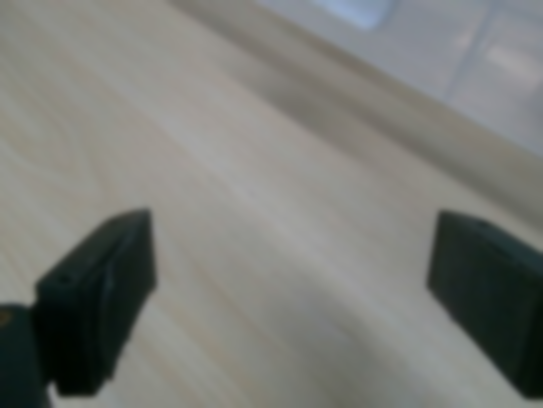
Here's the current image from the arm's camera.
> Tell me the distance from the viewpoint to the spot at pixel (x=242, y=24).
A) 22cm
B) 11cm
A) 22cm
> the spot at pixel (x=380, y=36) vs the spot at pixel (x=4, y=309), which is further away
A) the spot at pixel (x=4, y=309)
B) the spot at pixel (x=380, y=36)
B) the spot at pixel (x=380, y=36)
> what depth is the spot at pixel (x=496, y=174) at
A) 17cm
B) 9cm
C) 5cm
A) 17cm
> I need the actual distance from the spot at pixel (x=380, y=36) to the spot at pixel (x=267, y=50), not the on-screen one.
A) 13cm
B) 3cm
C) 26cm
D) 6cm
D) 6cm
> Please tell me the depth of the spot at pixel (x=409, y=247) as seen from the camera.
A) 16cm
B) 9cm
A) 16cm
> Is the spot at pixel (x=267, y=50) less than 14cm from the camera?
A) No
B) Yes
A) No
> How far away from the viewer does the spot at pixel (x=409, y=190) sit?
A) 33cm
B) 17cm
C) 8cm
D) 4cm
B) 17cm
